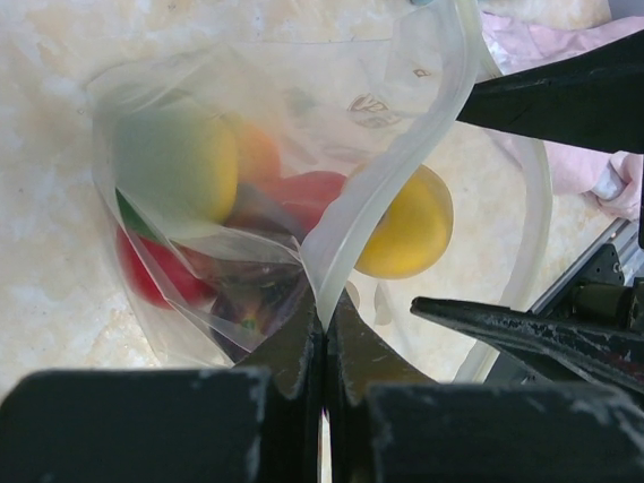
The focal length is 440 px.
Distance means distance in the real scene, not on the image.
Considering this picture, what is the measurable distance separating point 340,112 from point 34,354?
0.966ft

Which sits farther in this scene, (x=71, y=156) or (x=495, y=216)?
(x=495, y=216)

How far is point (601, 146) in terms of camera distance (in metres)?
0.161

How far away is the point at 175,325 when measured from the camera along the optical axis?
32.4 centimetres

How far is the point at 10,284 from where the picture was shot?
0.280 metres

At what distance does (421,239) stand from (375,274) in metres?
0.029

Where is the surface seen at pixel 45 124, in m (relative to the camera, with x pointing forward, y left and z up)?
(0.284, 0.179, 0.075)

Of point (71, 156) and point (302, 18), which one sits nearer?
point (71, 156)

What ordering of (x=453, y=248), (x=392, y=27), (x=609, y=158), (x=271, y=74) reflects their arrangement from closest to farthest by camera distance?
1. (x=271, y=74)
2. (x=392, y=27)
3. (x=453, y=248)
4. (x=609, y=158)

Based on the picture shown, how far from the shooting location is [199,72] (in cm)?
33.0

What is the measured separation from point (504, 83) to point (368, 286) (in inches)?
11.40

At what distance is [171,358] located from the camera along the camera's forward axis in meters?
0.330

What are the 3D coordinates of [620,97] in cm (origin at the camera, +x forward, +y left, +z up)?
(13.2, -9.1, 4.4)

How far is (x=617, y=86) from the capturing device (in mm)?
128

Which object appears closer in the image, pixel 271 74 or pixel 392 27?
pixel 271 74

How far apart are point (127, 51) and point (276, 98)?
114 mm

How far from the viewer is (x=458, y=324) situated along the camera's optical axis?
12.8cm

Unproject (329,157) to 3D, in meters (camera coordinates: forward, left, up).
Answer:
(0.372, -0.007, 0.070)

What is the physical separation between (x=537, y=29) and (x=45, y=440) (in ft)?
1.953

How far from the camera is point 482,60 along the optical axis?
6.13 inches

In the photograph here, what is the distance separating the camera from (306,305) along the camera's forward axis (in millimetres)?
122

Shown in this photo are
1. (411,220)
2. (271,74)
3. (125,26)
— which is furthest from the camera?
(271,74)

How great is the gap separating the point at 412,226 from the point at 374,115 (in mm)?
219
